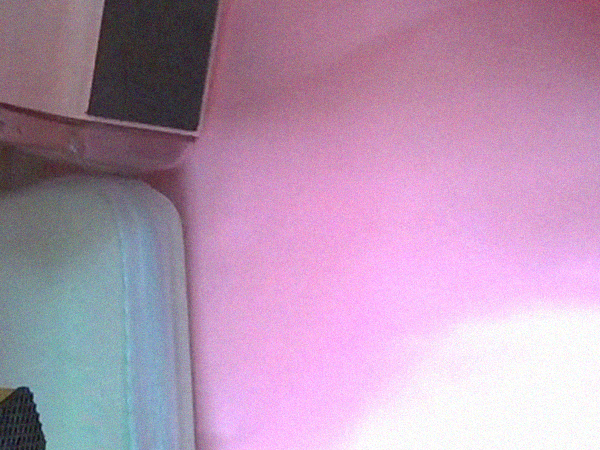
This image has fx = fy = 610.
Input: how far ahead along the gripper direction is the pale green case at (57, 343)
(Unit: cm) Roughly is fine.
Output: 6
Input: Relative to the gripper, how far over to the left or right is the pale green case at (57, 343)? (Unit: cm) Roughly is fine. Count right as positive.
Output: -7
